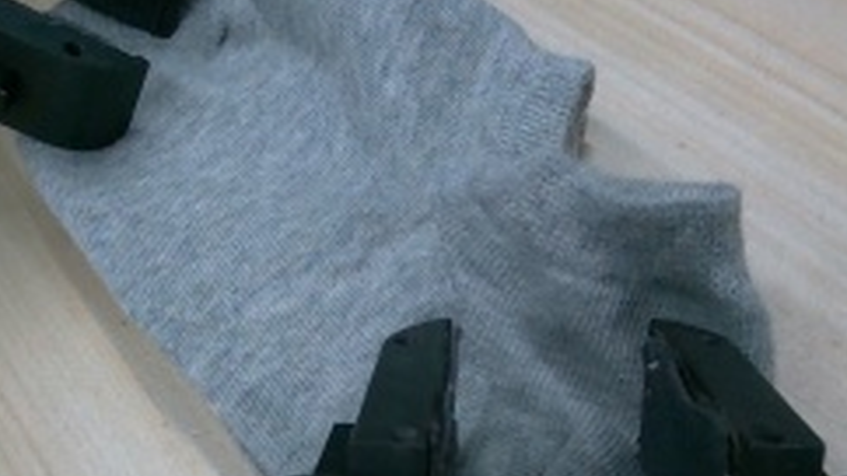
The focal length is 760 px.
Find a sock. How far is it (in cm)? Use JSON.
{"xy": [341, 162], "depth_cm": 13.6}
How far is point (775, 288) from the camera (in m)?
0.124
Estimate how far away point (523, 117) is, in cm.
10.8
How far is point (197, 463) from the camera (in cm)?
12.8
